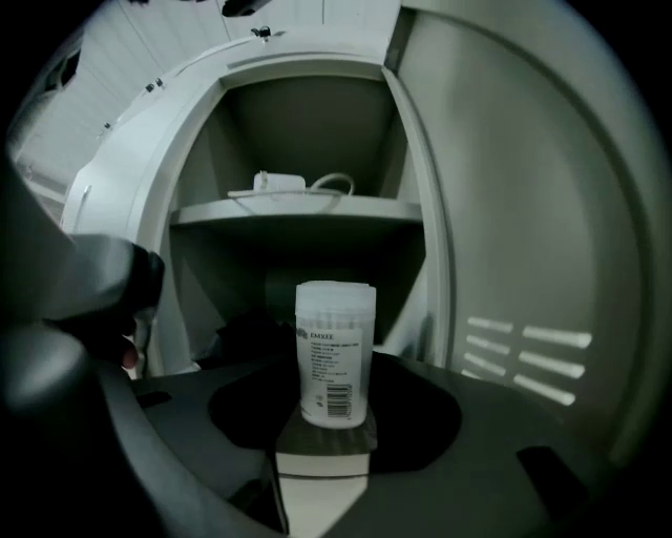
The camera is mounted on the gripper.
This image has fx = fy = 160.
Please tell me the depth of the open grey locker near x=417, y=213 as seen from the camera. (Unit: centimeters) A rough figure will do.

15 centimeters

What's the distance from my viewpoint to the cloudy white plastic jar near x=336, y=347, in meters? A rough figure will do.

0.07 meters

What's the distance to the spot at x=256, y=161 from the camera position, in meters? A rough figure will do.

0.34 meters

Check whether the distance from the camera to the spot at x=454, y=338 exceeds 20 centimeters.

no

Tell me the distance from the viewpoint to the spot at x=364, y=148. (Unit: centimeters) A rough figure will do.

31 centimeters

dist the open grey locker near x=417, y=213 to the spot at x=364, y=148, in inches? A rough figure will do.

11 inches

